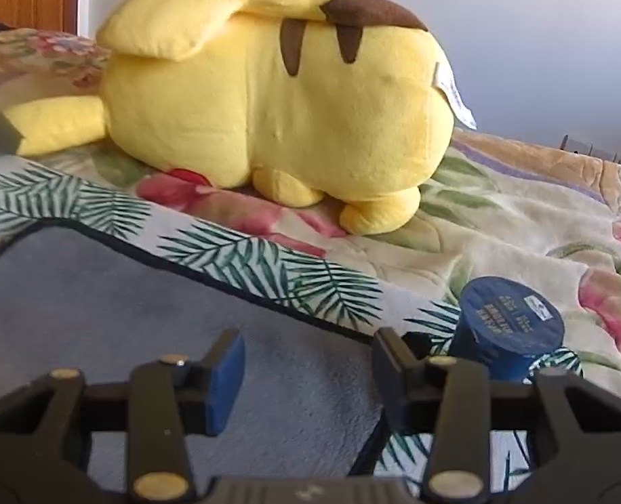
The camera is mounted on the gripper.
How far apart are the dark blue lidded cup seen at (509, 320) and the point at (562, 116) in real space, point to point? They're about 124.5cm apart.
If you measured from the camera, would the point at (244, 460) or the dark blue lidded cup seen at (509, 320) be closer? The point at (244, 460) sits closer.
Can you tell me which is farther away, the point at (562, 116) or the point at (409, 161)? The point at (562, 116) is deeper.
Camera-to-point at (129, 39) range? The point at (129, 39) sits about 42.2cm away.
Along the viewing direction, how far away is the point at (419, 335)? Roughly 33.4cm from the viewpoint.
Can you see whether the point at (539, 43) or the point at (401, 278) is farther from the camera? It's the point at (539, 43).
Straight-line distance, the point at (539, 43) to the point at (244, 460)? Somewhere around 134.9cm.
